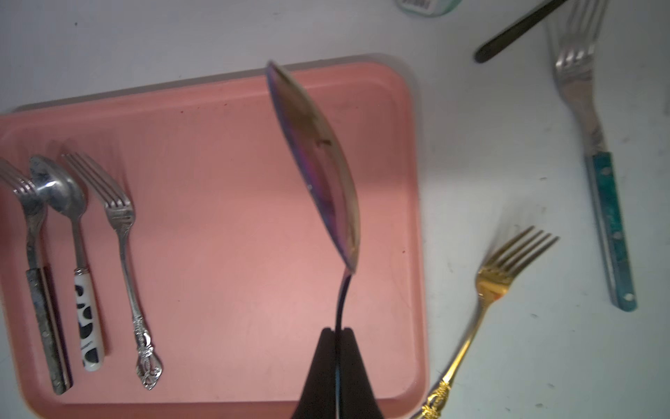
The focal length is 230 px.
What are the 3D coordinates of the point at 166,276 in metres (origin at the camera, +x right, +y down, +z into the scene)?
(-0.154, 0.058, 0.213)

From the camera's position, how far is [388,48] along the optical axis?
0.186m

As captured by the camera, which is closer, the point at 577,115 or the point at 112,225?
the point at 577,115

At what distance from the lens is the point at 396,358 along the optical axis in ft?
0.663

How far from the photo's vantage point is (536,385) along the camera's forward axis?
0.648ft

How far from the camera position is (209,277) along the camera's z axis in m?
0.210

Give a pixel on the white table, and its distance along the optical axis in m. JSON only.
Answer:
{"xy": [490, 162], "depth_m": 0.186}

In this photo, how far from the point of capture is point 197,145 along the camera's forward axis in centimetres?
20.1

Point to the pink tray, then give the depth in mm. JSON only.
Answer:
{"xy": [225, 236], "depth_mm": 206}

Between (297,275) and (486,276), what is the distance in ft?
0.514

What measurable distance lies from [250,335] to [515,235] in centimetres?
23.9

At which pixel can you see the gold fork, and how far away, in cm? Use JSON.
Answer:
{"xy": [496, 279], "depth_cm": 19.1}

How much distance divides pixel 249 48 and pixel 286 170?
0.324ft

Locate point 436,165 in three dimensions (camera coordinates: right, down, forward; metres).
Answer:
(0.081, -0.032, 0.189)

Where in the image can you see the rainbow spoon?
[319, 162]

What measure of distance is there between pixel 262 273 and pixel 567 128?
26.7 cm

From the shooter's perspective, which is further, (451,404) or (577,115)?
(451,404)

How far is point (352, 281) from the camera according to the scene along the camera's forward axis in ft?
0.655

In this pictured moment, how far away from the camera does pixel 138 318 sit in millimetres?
216

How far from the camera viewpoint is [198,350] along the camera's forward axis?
21.6 centimetres
